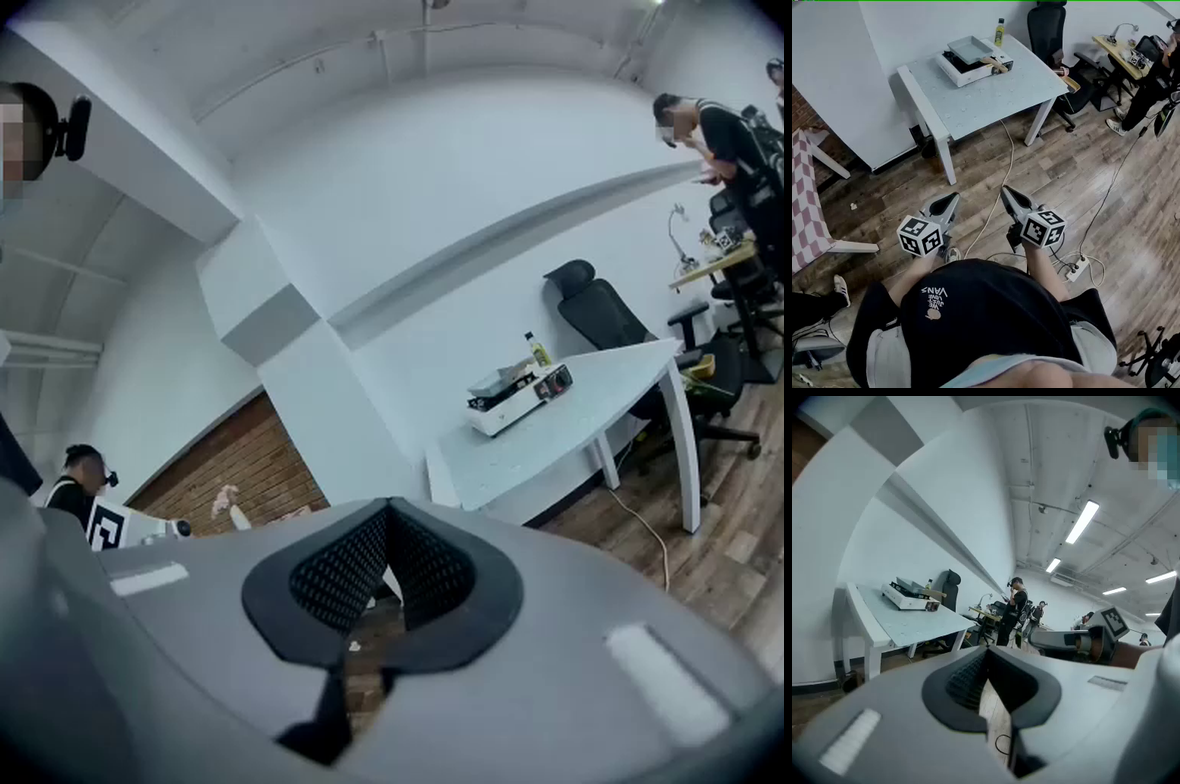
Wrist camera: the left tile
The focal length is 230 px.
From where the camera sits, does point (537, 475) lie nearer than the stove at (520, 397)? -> yep
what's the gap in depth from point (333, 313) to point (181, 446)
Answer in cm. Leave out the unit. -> 15.3
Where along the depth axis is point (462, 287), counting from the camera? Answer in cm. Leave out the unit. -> 103.8
